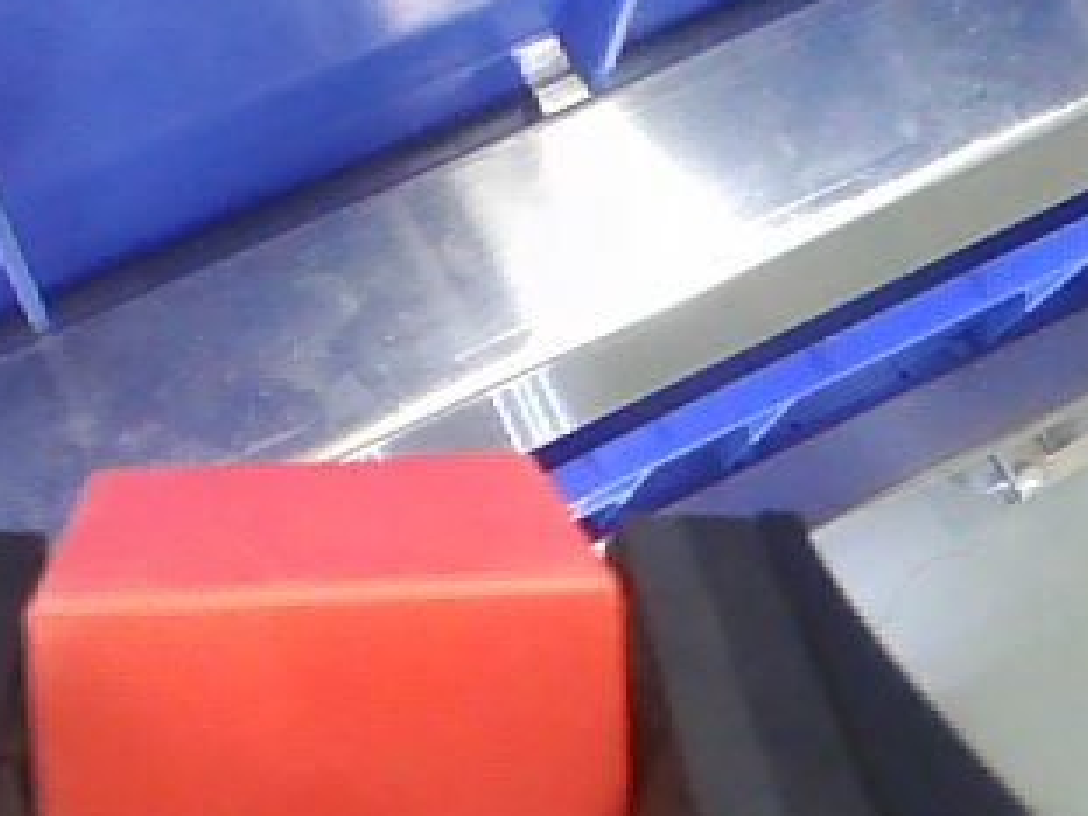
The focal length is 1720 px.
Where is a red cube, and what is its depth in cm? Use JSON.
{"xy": [309, 772], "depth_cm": 9.7}
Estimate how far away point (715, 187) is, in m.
0.275
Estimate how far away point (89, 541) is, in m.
0.105
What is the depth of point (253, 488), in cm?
11.5
